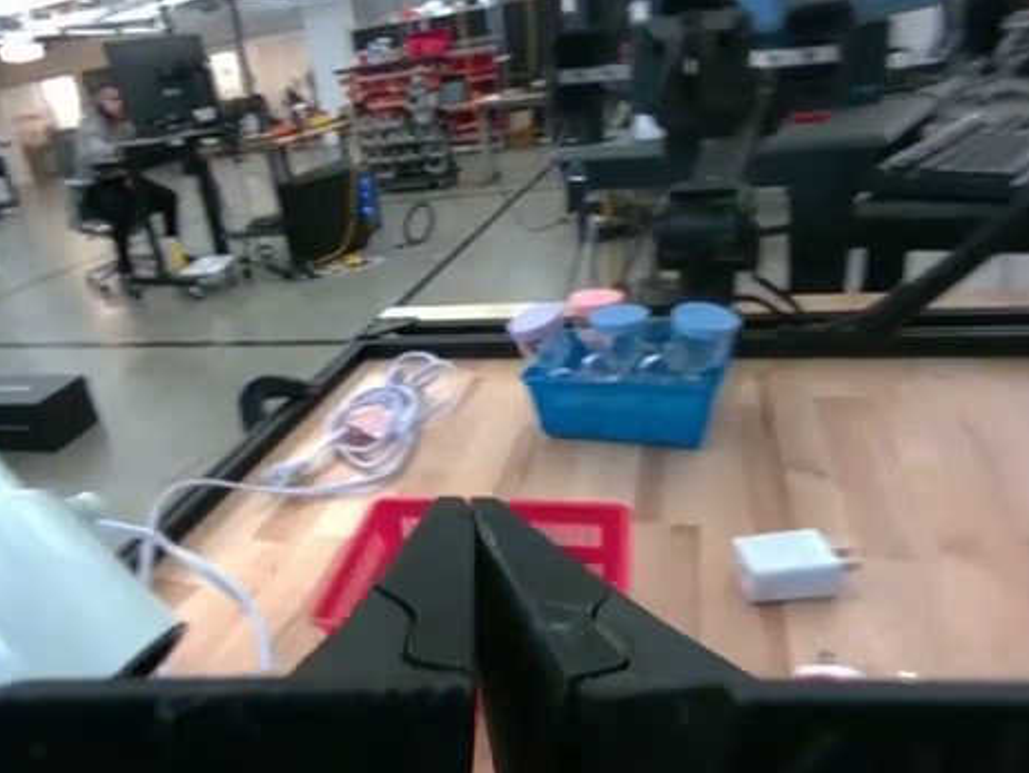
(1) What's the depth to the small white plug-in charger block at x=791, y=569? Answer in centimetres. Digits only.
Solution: 38.7
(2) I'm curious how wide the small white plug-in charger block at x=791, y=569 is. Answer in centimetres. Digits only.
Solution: 3.7
